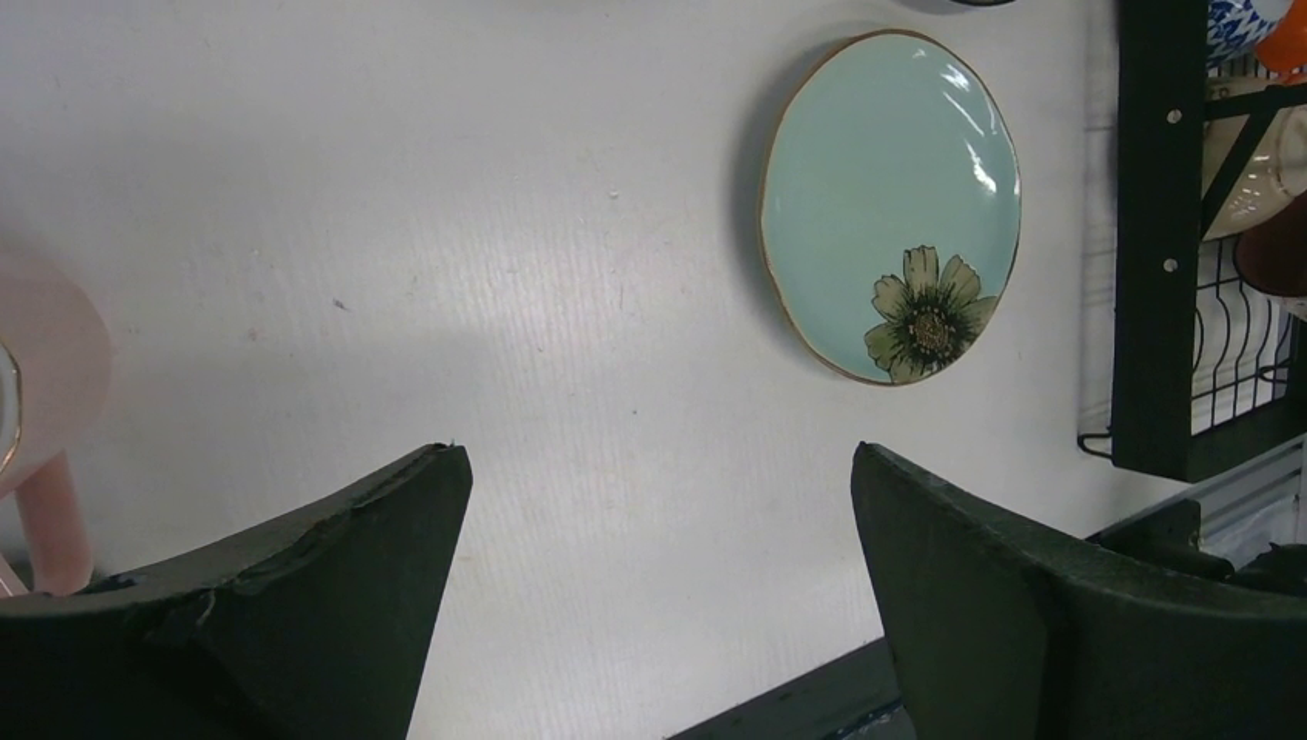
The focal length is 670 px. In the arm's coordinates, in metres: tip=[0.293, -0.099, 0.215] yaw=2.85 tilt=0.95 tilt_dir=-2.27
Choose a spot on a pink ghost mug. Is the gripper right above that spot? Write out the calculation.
Pink ghost mug: pixel (51, 324)
Where the gripper would land: (469, 402)
Error right in the picture ~ -0.130 m
Error up in the picture ~ 0.031 m
Picture right, in the arm's axes = (cos(yaw), sin(yaw)) = (cos(2.85), sin(2.85)) = (-0.958, 0.287)
Picture up, in the arm's axes = (-sin(yaw), cos(yaw)) = (-0.287, -0.958)
Move = error right * picture right + error up * picture up = -0.130 * (-0.958, 0.287) + 0.031 * (-0.287, -0.958) = (0.116, -0.067) m
New position = tip + move = (0.293, -0.099) + (0.116, -0.067) = (0.409, -0.166) m
Distance to move = sqrt(0.116**2 + (-0.067)**2) = 0.134 m
Lined up (within 0.02 m)? 0.134 >= 0.02, so no
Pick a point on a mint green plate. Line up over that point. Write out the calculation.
Mint green plate: pixel (891, 184)
Where the gripper would land: (469, 402)
Error right in the picture ~ 0.241 m
Error up in the picture ~ 0.123 m
Picture right, in the arm's axes = (cos(yaw), sin(yaw)) = (cos(2.85), sin(2.85)) = (-0.958, 0.287)
Picture up, in the arm's axes = (-sin(yaw), cos(yaw)) = (-0.287, -0.958)
Move = error right * picture right + error up * picture up = 0.241 * (-0.958, 0.287) + 0.123 * (-0.287, -0.958) = (-0.266, -0.049) m
New position = tip + move = (0.293, -0.099) + (-0.266, -0.049) = (0.027, -0.148) m
Distance to move = sqrt((-0.266)**2 + (-0.049)**2) = 0.270 m
Already lined up (within 0.02 m)? 0.270 >= 0.02, so no
